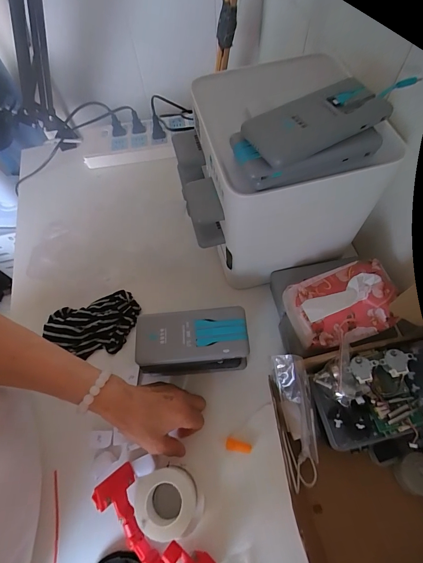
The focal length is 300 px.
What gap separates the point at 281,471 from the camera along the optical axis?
0.390 meters

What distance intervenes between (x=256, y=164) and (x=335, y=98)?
0.112 meters

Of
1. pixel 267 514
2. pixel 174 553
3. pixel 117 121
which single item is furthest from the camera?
pixel 117 121

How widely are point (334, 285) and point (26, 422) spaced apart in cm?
42.9

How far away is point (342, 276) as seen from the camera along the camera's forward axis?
17.06 inches

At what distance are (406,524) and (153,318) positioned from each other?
0.383 metres

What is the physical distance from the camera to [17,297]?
485mm

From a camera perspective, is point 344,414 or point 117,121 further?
point 117,121

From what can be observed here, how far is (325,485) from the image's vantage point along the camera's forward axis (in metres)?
0.380

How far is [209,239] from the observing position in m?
0.423

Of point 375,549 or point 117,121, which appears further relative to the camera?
point 117,121

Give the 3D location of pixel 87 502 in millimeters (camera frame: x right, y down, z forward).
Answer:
(-160, 286, 393)

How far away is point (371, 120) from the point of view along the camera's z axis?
30.4 centimetres

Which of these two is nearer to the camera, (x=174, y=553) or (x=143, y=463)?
(x=174, y=553)

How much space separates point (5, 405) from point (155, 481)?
0.595 feet

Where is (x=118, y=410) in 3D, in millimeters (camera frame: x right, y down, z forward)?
(-101, 141, 331)

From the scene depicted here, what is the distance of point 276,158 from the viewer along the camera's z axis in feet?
0.929

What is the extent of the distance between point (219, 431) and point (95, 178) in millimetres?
558

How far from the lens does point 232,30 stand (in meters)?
0.638

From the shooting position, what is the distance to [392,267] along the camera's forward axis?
1.531 feet

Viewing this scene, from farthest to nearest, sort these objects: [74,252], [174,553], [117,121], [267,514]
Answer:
[117,121] → [74,252] → [267,514] → [174,553]

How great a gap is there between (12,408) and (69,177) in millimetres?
485

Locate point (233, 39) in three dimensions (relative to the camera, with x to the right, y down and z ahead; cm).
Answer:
(4.8, -52.0, 65.2)
